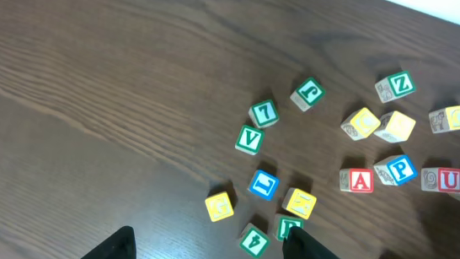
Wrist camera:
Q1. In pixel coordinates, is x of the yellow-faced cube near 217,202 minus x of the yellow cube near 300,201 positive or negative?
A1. negative

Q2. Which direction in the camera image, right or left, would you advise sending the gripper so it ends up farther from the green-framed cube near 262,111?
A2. left

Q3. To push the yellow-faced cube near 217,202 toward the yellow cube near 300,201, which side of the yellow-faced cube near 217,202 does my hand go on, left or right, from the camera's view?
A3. left

